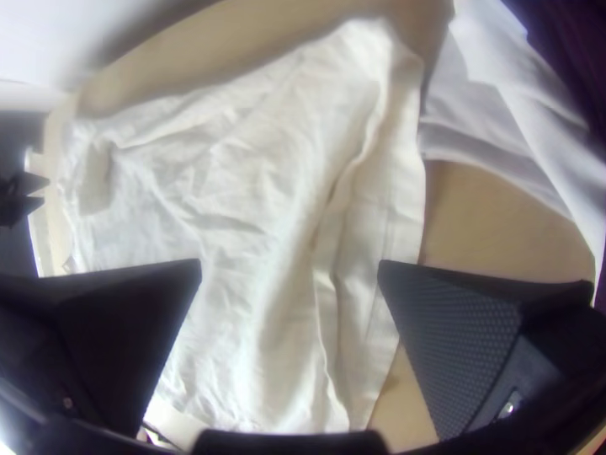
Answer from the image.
Relative to the camera, the surface at (71, 112) sits at a depth of 41 centimeters.
The surface at (373, 29) is at a depth of 15 centimeters.
The camera sees the surface at (280, 95) at a depth of 20 centimeters.
